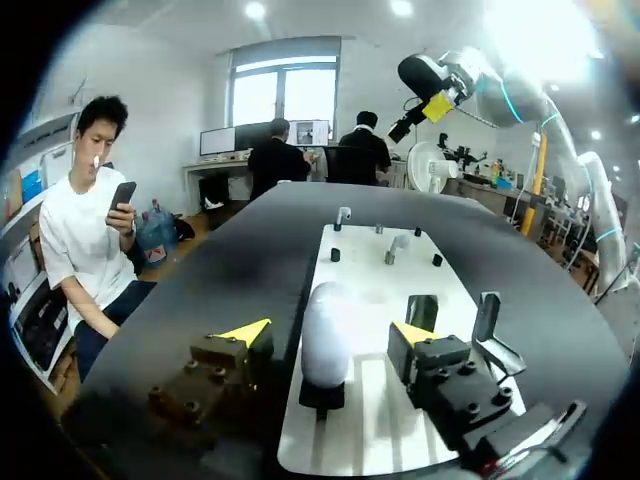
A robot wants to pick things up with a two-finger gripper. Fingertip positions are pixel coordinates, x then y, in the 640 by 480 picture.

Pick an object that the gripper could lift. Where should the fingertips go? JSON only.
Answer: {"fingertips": [[280, 352], [372, 356]]}

